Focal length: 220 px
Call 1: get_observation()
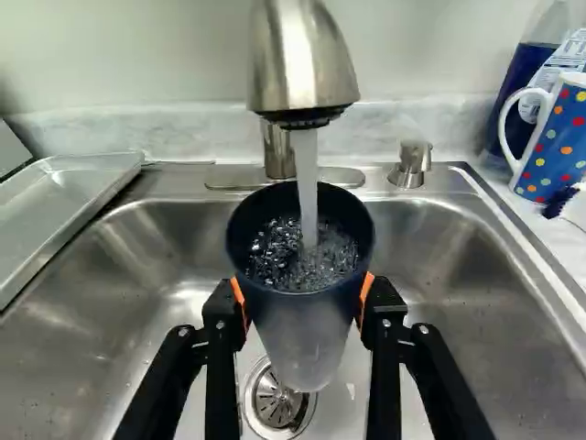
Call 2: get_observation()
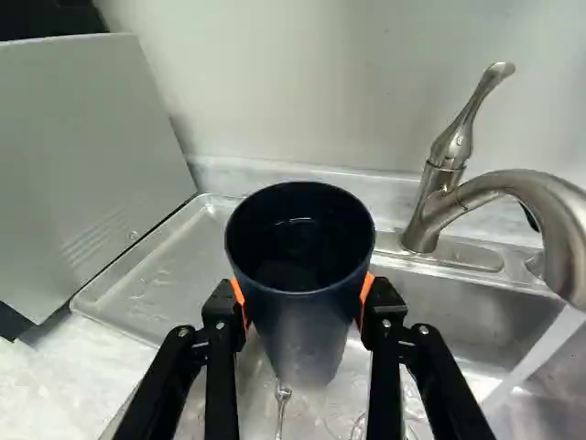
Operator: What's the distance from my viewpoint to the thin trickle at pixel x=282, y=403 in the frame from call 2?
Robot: 39.4 cm
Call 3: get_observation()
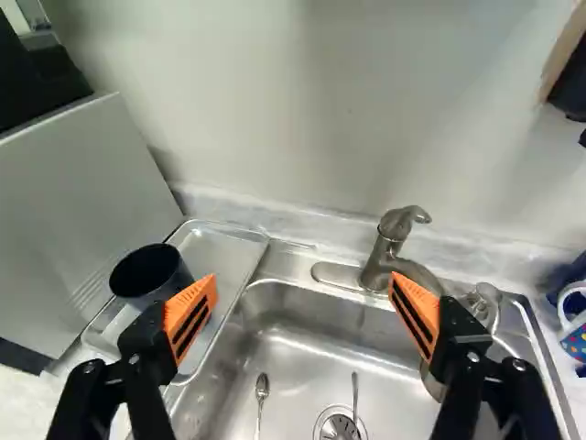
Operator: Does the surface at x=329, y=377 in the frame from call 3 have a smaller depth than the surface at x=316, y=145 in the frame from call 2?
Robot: no
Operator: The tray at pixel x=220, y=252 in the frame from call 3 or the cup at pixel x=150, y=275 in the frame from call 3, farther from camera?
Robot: the tray
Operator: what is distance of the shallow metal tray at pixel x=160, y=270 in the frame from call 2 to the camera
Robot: 38.3 cm
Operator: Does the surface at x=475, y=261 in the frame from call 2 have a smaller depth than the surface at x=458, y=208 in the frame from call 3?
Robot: yes
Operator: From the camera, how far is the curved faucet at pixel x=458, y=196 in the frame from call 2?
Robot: 24.4 cm
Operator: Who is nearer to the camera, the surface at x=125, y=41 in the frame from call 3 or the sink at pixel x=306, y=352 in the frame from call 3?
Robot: the surface at x=125, y=41 in the frame from call 3
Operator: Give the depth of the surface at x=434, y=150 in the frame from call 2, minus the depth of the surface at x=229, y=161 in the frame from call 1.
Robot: -13.6 cm
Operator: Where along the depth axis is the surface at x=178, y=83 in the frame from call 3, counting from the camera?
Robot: 39.0 cm
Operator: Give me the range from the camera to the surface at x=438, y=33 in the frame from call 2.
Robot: 28.8 cm
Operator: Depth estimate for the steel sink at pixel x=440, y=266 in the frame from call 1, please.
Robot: 33.6 cm
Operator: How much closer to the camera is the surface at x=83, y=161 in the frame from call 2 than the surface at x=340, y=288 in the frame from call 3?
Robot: 15.8 cm
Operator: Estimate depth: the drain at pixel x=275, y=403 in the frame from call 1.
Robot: 32.9 cm
